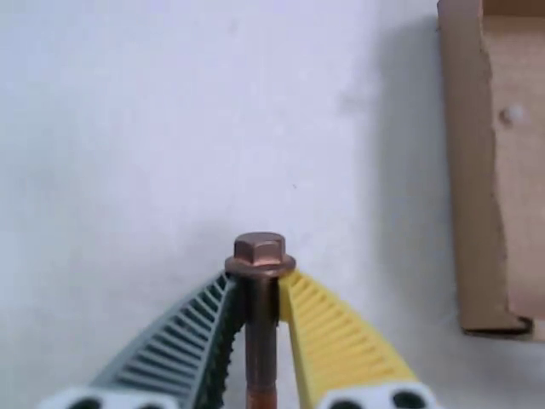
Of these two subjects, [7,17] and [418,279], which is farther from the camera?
[7,17]

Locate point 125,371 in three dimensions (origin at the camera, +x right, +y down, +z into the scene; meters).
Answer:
(-0.032, 0.036, 0.083)

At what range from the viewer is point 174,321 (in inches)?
3.99

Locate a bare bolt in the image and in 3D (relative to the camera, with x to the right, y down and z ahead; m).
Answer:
(260,252), at (-0.004, 0.015, 0.120)

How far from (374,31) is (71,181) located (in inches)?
7.49

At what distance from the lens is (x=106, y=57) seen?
0.746 feet

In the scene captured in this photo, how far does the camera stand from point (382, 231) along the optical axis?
7.24 inches

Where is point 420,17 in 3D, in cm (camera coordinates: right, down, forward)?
(9.0, -11.5, 23.6)

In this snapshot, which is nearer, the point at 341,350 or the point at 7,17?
the point at 341,350

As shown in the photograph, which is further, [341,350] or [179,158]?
[179,158]

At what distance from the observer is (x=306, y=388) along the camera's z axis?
0.081m

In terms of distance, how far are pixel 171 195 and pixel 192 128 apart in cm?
4.1

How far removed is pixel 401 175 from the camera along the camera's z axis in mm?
196

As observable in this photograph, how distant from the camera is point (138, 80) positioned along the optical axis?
22.1cm

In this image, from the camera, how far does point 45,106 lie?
0.692ft

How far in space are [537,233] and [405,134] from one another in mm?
78

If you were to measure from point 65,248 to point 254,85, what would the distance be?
129 millimetres

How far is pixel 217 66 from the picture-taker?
22.5cm
